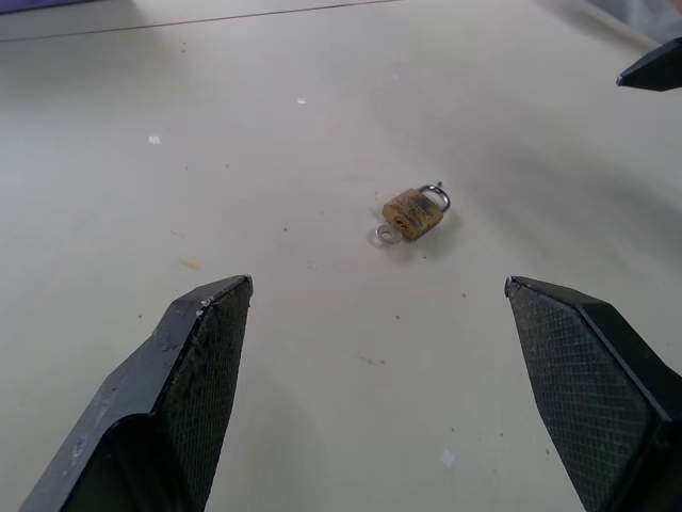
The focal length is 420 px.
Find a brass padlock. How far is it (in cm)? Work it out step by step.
Pixel: (410, 213)
Edge pixels: (400, 194), (423, 233)
Size in pixels = √((423 - 400)² + (233 - 194)²) = 45 px
Real size ≈ 2.3 cm
Distance = focal length × real size / size in pixels = 420 × 2.3 / 45 = 21.5 cm
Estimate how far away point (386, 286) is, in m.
0.185
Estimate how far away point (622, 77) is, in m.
0.246
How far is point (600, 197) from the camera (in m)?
0.263
